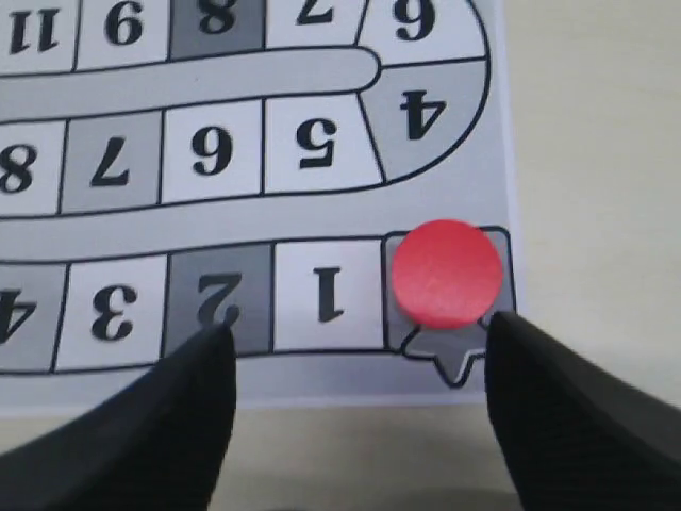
how far apart the point at (439, 419) and the point at (486, 40)
In cm, please. Use a full sentence.
=> As the crow flies, the point at (439, 419) to the point at (486, 40) is 16.5 centimetres.
Determine whether the point at (35, 389) is positioned at a distance of less than 9 centimetres from the camera.
=> No
Distance of the point at (386, 433) from camera < 13 centimetres?
=> No
I need to know which of the point at (486, 40) and the point at (439, 419) is farther from the camera. Use a full sentence.
=> When the point at (486, 40) and the point at (439, 419) are compared by camera distance, the farther is the point at (486, 40).
Give the 3D distance separating the point at (655, 149) and the point at (386, 433). In cm, please. Use a full sentence.
=> Going straight from the point at (655, 149) to the point at (386, 433) covers 16.0 centimetres.
camera to the point at (35, 135) distance pls
In cm, please. Use a full sentence.
=> The distance between the lens and the point at (35, 135) is 24.9 centimetres.
From the camera, how far is the point at (655, 149) in cm? Use a full sentence.
=> The point at (655, 149) sits 22.0 centimetres from the camera.
